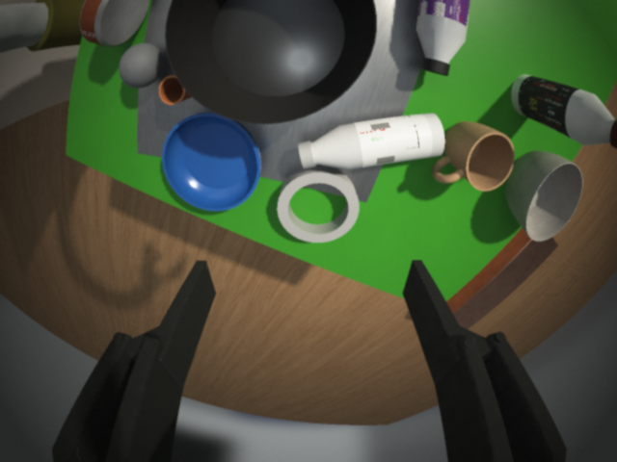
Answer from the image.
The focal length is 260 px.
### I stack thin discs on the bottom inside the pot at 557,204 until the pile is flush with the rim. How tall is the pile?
Around 7 cm.

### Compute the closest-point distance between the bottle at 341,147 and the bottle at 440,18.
Around 5 cm.

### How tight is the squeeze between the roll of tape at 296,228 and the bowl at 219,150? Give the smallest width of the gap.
Around 3 cm.

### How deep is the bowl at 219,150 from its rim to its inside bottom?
Around 3 cm.

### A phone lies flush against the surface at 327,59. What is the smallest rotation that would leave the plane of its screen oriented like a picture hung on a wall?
Around 90 deg.

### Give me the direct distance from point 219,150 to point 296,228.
Around 14 cm.

